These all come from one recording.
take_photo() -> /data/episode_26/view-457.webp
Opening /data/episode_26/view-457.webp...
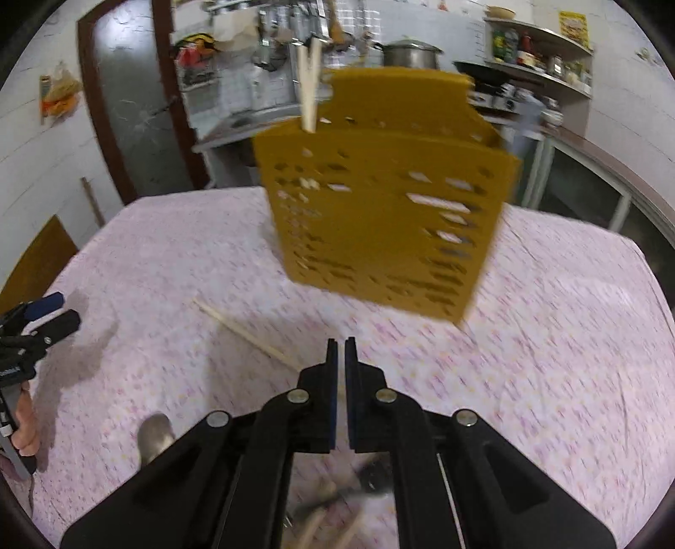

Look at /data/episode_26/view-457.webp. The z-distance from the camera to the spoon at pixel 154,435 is 12.5 cm.
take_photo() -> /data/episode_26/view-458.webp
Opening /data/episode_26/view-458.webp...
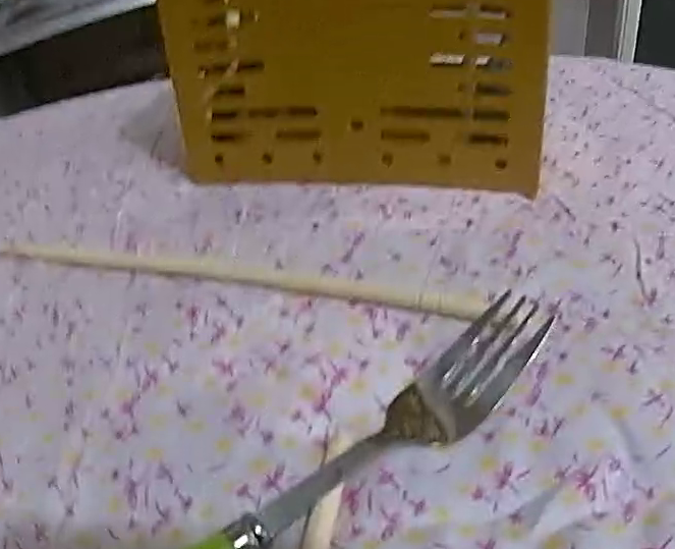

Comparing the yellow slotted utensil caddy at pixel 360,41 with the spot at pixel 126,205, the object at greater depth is the spot at pixel 126,205.
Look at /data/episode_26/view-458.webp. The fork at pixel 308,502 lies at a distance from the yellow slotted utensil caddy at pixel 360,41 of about 16.7 cm.
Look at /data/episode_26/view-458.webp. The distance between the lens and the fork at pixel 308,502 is 13.7 cm.
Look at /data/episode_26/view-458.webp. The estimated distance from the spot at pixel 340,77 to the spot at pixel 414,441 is 14.8 cm.
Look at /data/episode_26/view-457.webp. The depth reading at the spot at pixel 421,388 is 14.9 cm.
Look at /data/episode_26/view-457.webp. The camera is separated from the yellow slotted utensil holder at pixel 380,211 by 14.4 cm.
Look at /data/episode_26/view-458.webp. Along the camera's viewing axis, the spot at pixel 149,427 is 16.2 cm out.
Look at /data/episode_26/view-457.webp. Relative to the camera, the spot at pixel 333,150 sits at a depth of 12.8 cm.
